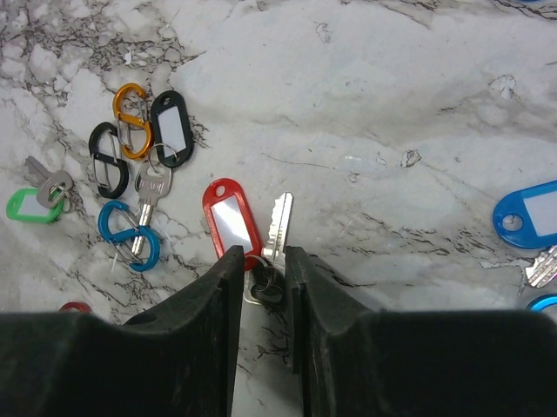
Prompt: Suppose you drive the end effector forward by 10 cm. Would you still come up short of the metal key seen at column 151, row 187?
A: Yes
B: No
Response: B

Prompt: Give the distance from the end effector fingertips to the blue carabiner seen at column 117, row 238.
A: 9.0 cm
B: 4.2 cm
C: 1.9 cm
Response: A

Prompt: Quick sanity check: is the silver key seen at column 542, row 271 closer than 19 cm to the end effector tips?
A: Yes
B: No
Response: A

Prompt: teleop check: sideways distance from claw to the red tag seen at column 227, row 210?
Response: left 1.9 cm

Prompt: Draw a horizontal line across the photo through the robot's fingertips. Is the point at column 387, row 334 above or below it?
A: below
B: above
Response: A

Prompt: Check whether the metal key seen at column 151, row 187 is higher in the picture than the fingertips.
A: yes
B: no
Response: A

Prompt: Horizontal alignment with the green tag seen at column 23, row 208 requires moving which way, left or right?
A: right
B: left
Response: B

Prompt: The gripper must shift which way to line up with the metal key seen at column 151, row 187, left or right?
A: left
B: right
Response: A

